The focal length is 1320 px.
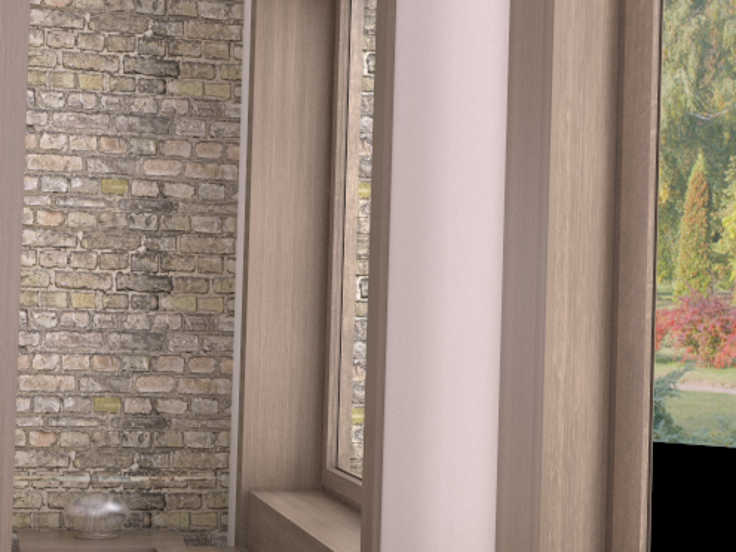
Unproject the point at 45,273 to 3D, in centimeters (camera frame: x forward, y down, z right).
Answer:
(587, -1, -146)

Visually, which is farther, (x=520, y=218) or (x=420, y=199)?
(x=420, y=199)

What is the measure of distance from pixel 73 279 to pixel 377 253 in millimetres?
2441

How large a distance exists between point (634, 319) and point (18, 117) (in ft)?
5.40

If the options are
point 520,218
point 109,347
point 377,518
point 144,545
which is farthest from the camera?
point 109,347

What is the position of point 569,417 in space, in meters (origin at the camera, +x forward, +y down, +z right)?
(3.32, 0.35, 0.50)

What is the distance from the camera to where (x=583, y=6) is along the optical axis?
3.36 meters

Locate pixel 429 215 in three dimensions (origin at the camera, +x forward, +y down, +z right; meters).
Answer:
(3.53, -0.16, 0.16)

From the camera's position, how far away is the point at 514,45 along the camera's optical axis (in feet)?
10.8

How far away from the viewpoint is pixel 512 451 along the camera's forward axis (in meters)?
3.24

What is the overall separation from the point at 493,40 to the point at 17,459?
342 cm

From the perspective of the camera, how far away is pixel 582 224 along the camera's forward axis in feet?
11.1

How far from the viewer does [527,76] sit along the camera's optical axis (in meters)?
3.26

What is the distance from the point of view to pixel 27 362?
5.84 meters

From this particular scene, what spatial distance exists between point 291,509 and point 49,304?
155 centimetres

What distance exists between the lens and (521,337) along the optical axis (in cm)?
324

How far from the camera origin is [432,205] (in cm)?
351

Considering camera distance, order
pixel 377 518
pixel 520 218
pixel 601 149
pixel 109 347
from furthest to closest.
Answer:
1. pixel 109 347
2. pixel 377 518
3. pixel 601 149
4. pixel 520 218

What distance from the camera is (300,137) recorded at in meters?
5.77

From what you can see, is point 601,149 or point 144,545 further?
point 144,545

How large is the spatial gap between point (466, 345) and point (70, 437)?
10.0ft

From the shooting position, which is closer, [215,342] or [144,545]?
[144,545]

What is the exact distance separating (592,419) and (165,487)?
9.99ft
